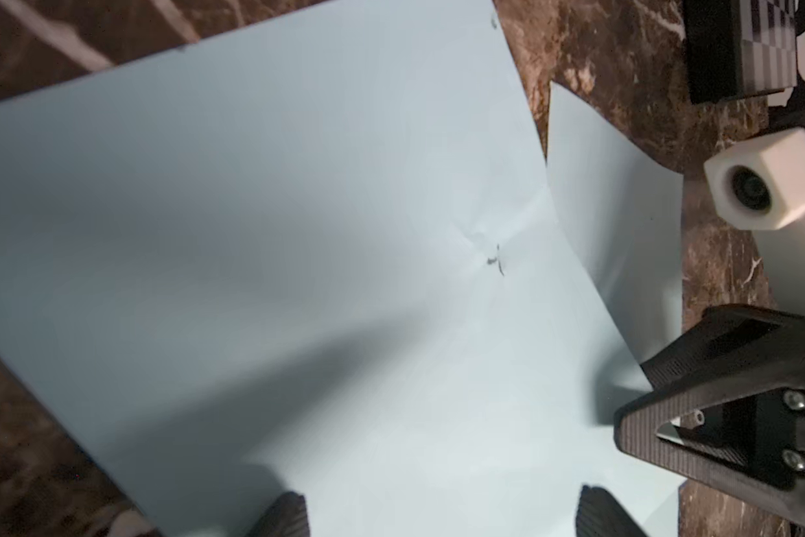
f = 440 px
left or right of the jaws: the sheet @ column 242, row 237 That's left.
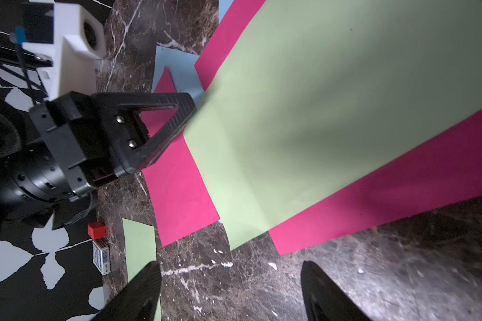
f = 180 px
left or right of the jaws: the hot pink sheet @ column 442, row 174 That's right.
